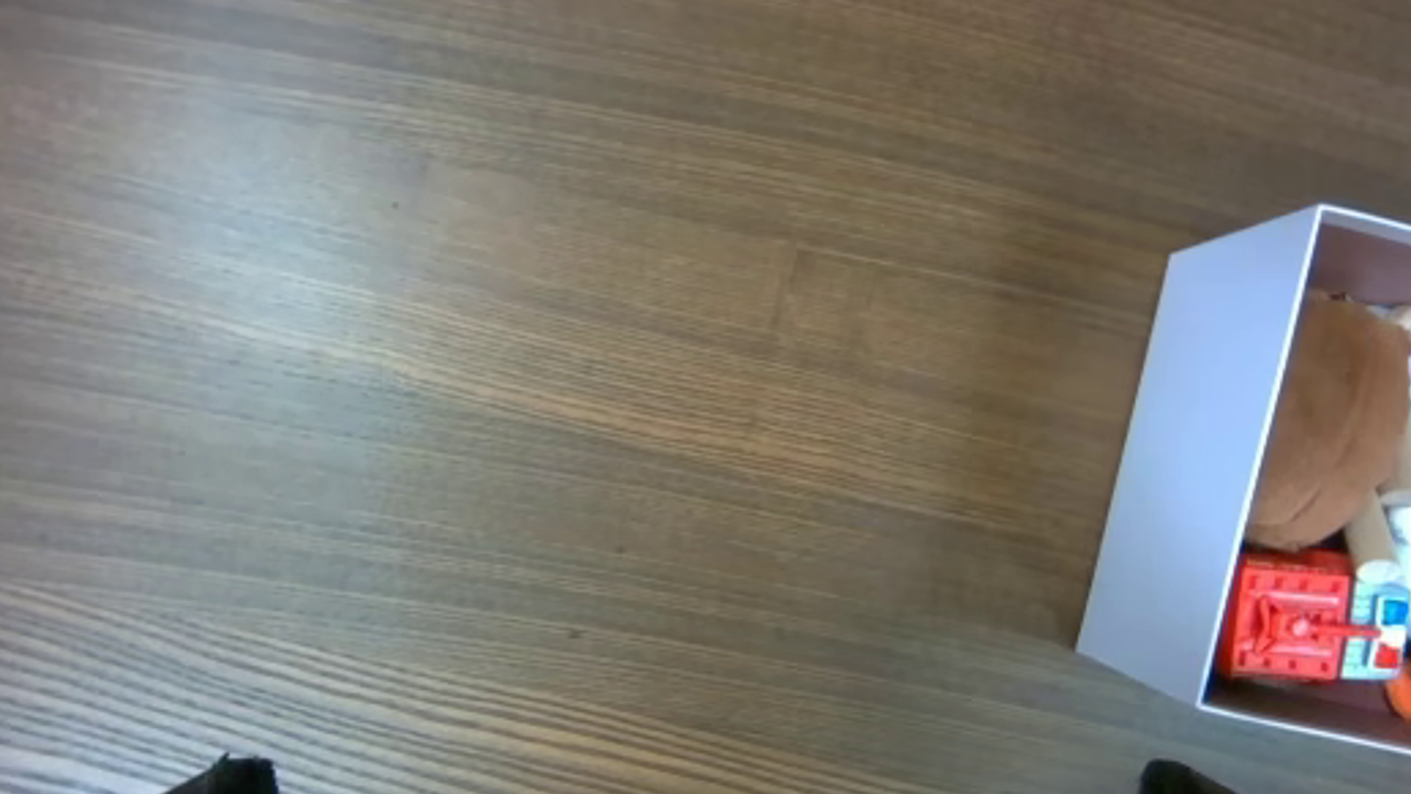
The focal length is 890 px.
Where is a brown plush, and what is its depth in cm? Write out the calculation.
Position in the image: (1338, 432)
Endpoints: (1309, 543), (1367, 310)
Apparent span = √((1367 − 1309)² + (543 − 310)²) = 240 px
True span ≈ 9.3 cm
Depth = focal length × true span / apparent span = 890 × 9.3 / 240 = 34.5 cm
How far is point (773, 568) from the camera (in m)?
0.404
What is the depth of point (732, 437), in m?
0.400
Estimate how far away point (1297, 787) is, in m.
0.431
